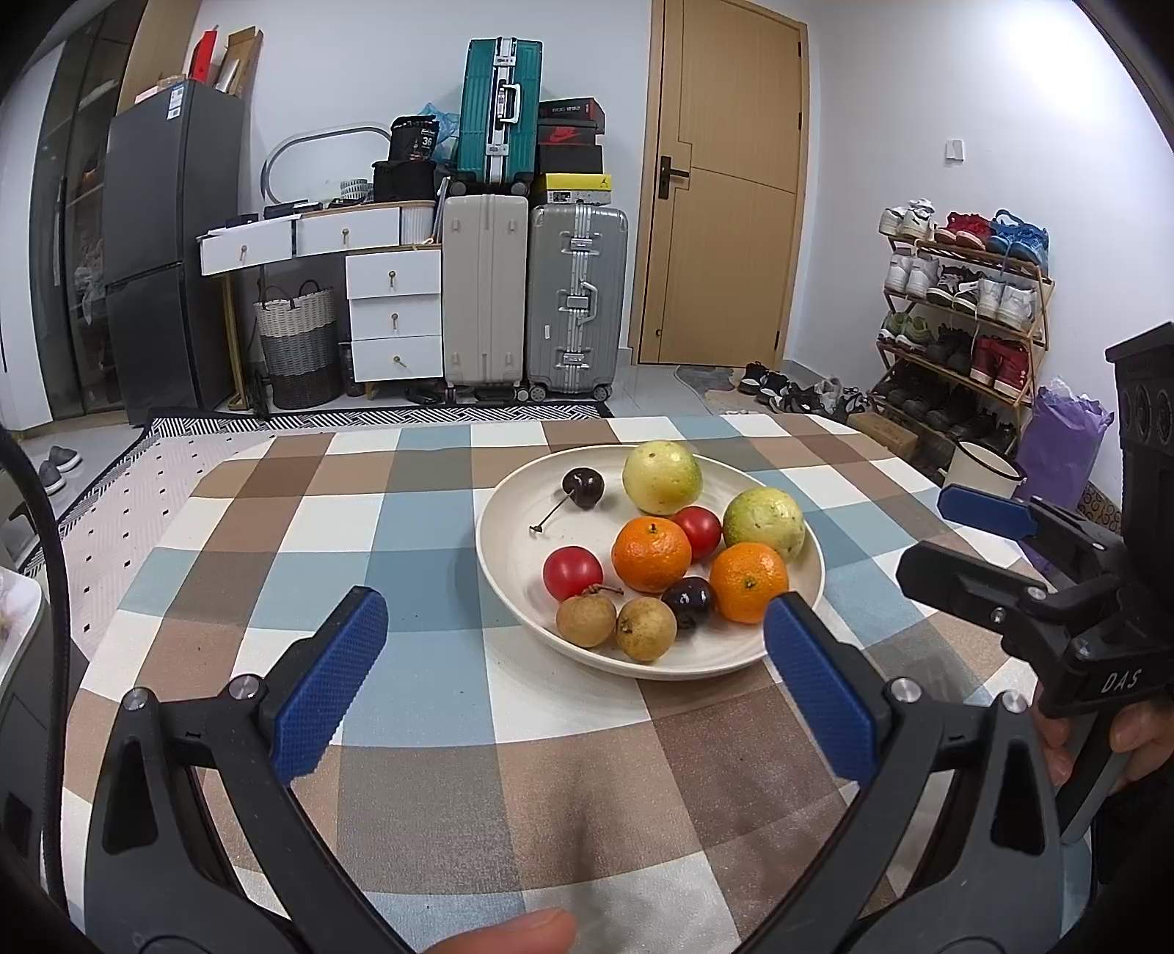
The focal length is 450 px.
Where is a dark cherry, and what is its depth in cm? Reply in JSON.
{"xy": [690, 597], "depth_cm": 22.8}
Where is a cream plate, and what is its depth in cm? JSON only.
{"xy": [511, 555], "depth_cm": 28.0}
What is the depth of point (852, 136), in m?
1.671
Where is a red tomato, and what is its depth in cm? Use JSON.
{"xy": [572, 568], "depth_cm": 23.9}
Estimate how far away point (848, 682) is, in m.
0.063
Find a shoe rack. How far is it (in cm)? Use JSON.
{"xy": [919, 246], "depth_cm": 122.8}
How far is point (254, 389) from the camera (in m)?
1.680
